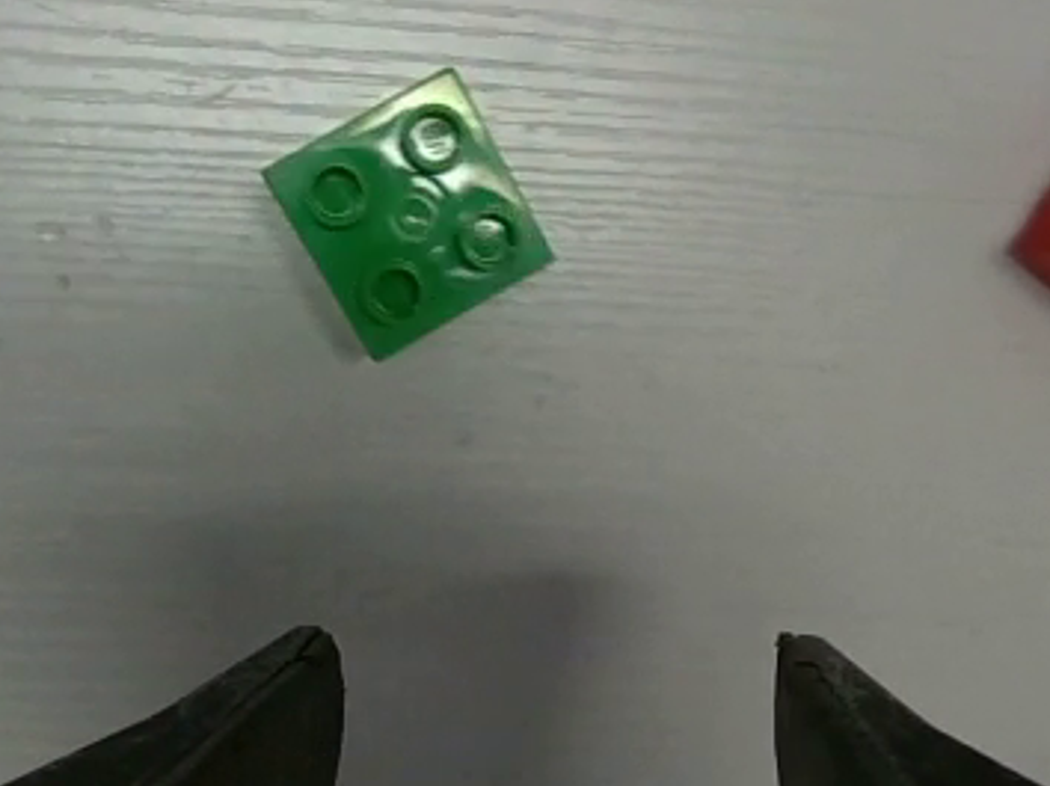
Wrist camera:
<question>Give me the width of the dark green lego, please.</question>
<answer>The dark green lego: about 1.2 inches.</answer>
